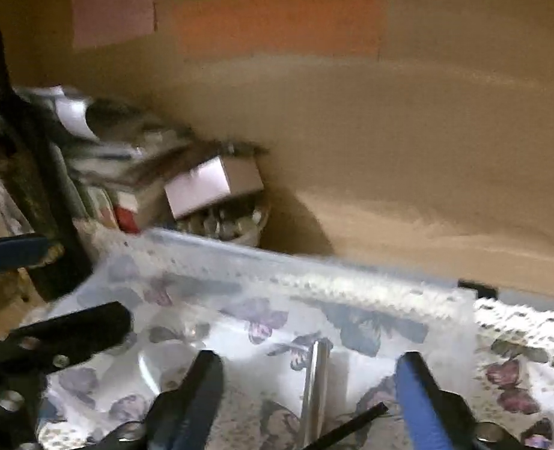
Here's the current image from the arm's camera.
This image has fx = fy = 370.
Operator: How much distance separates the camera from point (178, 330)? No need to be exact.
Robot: 30cm.
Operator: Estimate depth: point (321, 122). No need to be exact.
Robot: 34cm.
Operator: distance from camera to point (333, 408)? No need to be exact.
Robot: 22cm.
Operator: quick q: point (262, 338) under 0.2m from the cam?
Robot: No.
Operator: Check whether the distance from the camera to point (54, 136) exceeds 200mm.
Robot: Yes.
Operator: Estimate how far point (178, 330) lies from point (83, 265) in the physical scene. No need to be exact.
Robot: 15cm.
